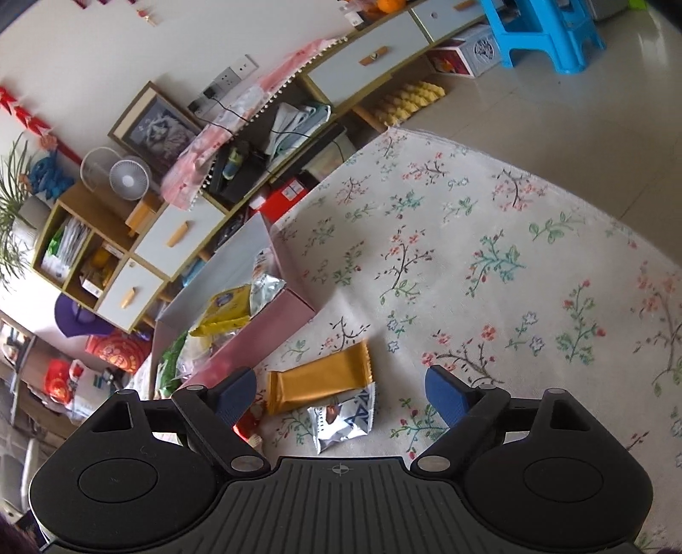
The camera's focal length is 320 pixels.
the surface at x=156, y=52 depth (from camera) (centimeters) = 81
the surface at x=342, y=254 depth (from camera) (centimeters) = 33
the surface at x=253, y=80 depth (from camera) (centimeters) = 103
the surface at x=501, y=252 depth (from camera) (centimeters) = 21
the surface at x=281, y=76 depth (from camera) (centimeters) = 86
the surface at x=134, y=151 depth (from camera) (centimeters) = 101
